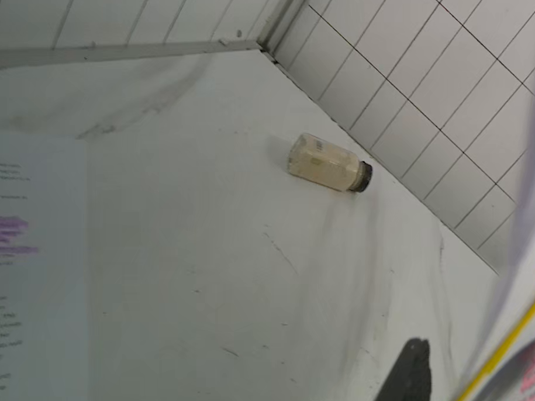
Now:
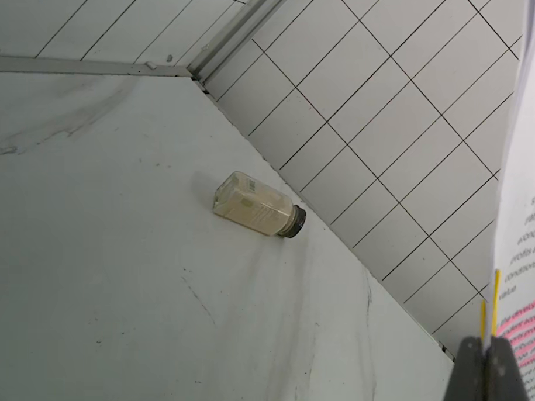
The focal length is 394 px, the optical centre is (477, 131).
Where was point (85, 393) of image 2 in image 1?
[190, 332]
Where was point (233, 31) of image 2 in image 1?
[289, 0]
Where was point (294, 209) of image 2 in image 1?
[361, 165]
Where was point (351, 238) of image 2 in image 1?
[421, 189]
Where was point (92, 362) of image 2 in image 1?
[193, 306]
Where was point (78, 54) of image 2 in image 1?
[159, 38]
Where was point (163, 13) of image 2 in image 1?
out of view
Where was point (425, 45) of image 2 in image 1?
out of view
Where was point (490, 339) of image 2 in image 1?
on the gripper
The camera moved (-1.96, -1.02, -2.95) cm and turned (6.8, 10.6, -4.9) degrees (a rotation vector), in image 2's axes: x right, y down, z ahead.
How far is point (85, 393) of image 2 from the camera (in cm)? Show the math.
In image 1: (190, 332)
Lens distortion: small, but non-square pixels can throw off triangulation
Depth ≈ 27.7 cm
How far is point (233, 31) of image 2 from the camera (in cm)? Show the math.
In image 1: (289, 0)
Lens distortion: small, but non-square pixels can throw off triangulation
Depth ≈ 67.9 cm
